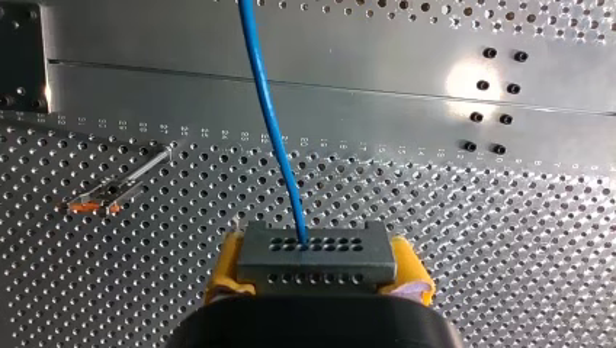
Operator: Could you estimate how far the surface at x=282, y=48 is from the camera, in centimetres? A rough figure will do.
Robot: 41 cm.
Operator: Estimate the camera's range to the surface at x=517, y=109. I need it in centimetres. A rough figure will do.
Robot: 43 cm.
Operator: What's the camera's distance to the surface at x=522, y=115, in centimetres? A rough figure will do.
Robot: 43 cm.
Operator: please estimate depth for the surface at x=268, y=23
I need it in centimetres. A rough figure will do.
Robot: 41 cm.
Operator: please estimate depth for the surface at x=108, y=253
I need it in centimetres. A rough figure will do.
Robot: 48 cm.
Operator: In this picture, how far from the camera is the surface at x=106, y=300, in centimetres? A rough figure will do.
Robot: 49 cm.
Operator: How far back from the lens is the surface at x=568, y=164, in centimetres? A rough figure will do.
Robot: 45 cm.
